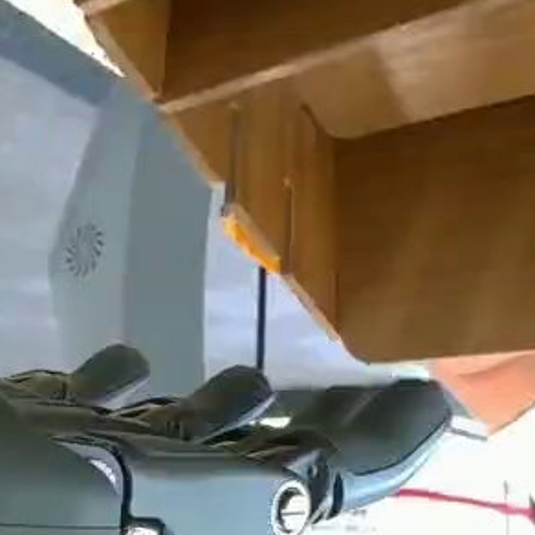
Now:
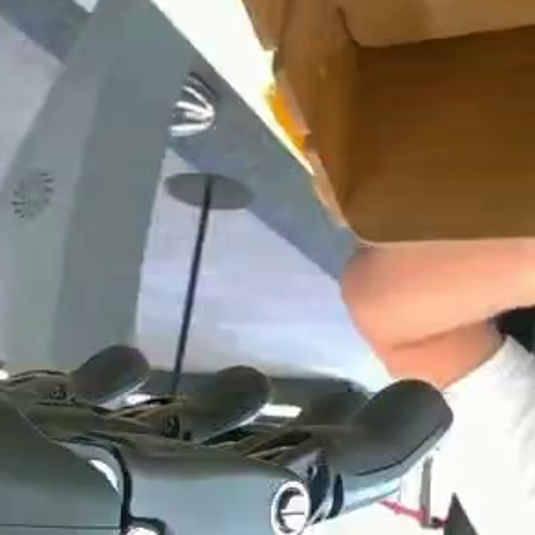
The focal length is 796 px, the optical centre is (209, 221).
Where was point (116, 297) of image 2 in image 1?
[180, 333]
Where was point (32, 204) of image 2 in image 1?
[84, 258]
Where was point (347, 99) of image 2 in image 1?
[327, 202]
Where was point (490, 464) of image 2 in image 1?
out of view
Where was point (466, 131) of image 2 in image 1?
[458, 226]
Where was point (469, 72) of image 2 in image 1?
[455, 157]
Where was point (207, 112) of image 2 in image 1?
hidden
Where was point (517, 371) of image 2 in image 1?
out of view
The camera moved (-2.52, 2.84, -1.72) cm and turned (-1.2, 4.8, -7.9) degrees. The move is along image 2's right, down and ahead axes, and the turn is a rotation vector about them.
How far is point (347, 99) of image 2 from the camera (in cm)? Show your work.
In image 1: (327, 202)
Lens distortion: small
Without the rotation = (327, 202) rotated by (1.2, -4.8, 7.9) degrees = (262, 197)
Parallax in y = 197 - 99 = 98 px
Pixels from centre = 197 - 221 = -24 px
Depth = (focal length × move down - pixels from centre × move ahead) / parallax = (796 × 2.84 - (-24) × (-1.72)) / 98 = (2260.64 - 41.28) / 98 = 2219.36 / 98 = 22.6 cm
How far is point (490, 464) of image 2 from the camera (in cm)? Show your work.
In image 1: out of view, so can't triangulate
Depth ≈ 65.4 cm
